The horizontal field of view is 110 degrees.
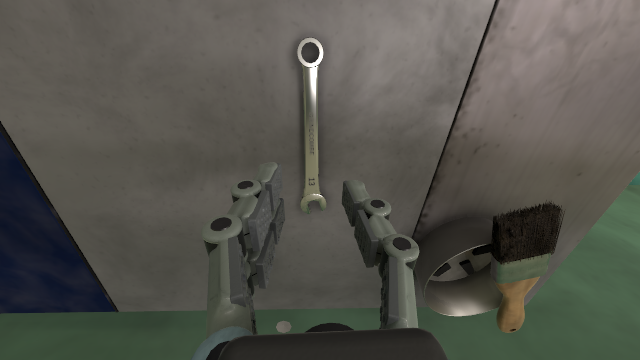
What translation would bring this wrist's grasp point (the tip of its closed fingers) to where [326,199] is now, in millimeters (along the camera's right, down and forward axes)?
(12, 10, 114)

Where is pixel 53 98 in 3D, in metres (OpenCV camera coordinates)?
(-0.227, -0.069, 0.192)

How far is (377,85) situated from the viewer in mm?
202

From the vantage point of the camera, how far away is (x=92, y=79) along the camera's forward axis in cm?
18.7

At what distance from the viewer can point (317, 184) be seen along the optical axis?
0.796 feet

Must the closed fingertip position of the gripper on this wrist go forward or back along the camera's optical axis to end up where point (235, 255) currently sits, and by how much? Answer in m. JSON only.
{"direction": "back", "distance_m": 0.069}

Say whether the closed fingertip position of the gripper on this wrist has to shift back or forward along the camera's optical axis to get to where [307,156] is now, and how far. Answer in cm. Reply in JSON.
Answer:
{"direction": "forward", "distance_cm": 8.0}

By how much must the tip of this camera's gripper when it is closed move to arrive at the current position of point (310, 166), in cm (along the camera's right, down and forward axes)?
(-0.5, -2.6, 8.6)

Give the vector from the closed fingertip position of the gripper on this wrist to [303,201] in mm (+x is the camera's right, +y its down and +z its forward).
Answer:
(-14, 12, 106)

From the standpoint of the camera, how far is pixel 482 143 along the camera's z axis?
235mm

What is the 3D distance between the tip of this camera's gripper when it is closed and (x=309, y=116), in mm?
92

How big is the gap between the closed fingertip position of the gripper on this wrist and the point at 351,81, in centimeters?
11.7

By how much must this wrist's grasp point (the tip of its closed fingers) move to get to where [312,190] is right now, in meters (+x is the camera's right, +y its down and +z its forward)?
(-0.004, -0.001, 0.101)

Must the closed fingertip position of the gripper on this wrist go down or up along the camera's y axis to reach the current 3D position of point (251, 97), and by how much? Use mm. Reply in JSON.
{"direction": "up", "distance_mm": 86}

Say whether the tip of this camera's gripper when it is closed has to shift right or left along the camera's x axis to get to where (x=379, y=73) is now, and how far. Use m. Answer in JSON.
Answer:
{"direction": "right", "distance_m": 0.056}

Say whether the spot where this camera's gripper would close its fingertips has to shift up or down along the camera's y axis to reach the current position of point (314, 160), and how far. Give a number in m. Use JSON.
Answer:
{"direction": "up", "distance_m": 0.032}

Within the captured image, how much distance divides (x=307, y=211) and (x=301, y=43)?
0.541 ft

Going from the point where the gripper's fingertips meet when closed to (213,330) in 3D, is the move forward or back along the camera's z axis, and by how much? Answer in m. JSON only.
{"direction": "back", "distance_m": 0.086}
